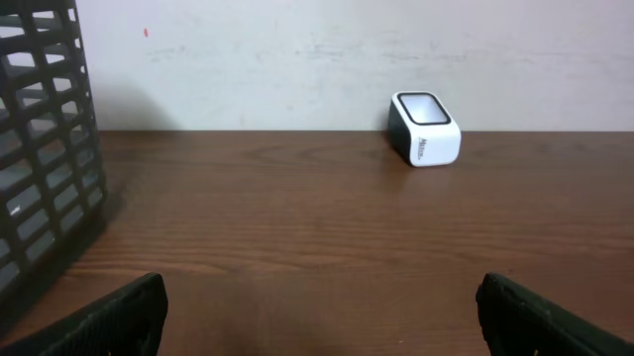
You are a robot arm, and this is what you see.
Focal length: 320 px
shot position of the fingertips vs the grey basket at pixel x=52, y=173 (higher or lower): Lower
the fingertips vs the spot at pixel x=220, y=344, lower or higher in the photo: Higher
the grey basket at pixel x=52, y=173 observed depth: 10.4 inches
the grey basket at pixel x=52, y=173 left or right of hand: Left
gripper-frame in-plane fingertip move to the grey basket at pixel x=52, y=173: Left: 8.7 inches and down: 1.6 inches
